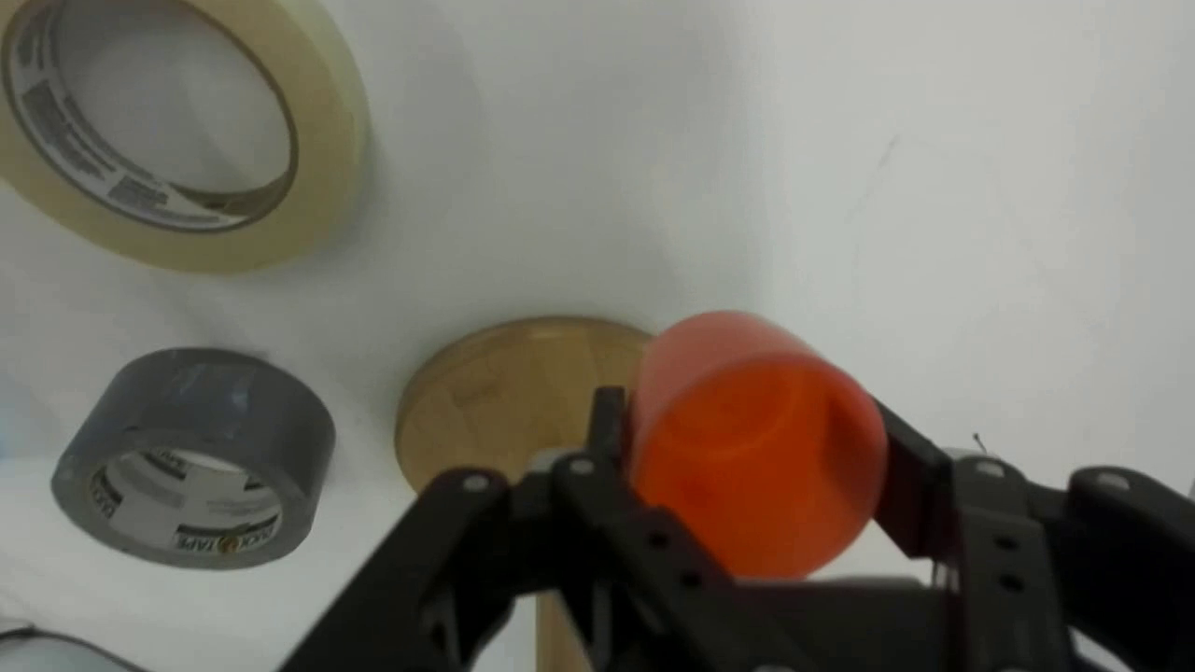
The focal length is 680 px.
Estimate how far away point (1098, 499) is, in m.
0.111
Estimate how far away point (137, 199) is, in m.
0.235
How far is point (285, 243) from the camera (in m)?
0.242
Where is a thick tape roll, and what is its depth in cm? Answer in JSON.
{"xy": [189, 230], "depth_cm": 23.6}
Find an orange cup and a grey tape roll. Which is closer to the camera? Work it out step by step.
Orange cup: pixel (757, 426), depth ≈ 17.4 cm
Grey tape roll: pixel (213, 491), depth ≈ 33.8 cm
Depths: 17.4 < 33.8
Answer: orange cup
